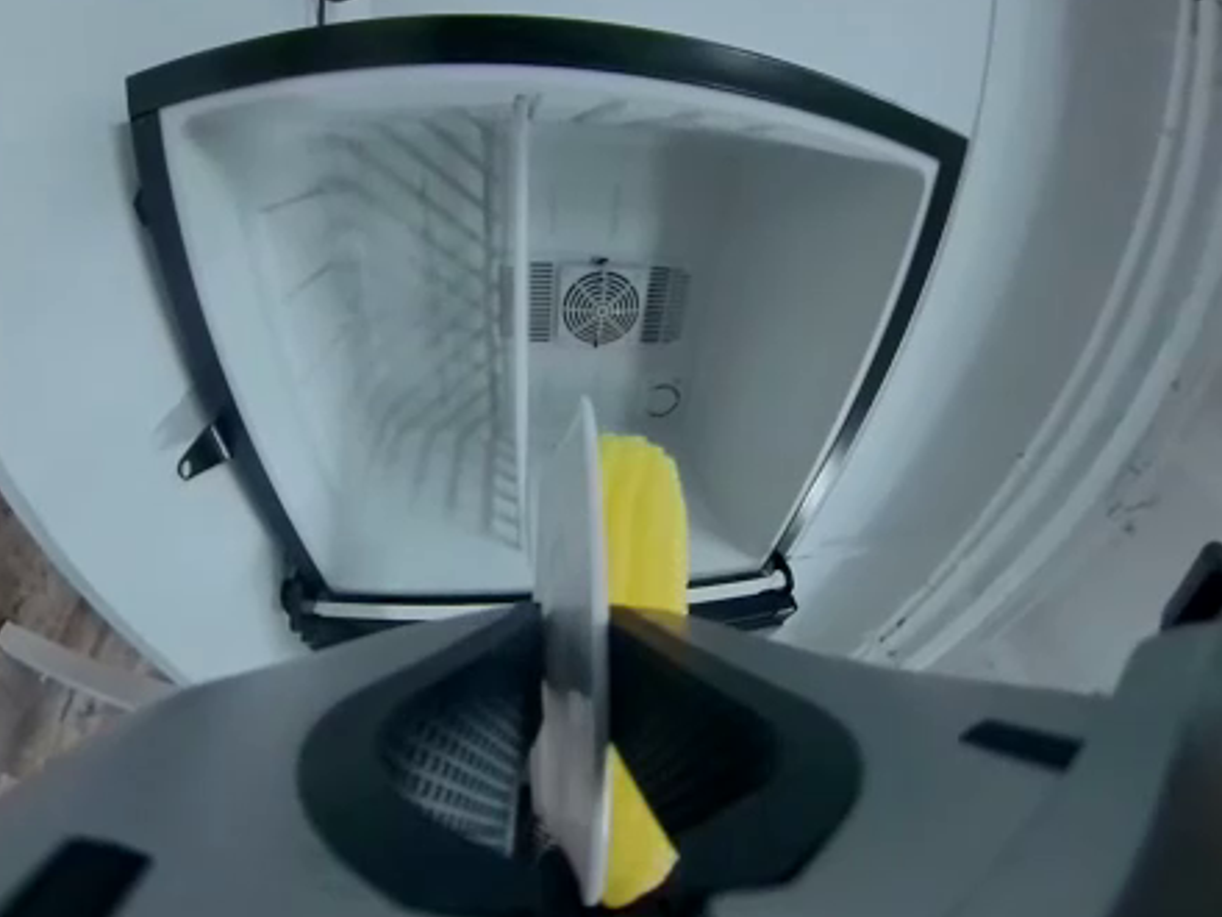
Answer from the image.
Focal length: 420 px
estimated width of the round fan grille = 0.08 meters.
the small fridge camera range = 0.37 meters.
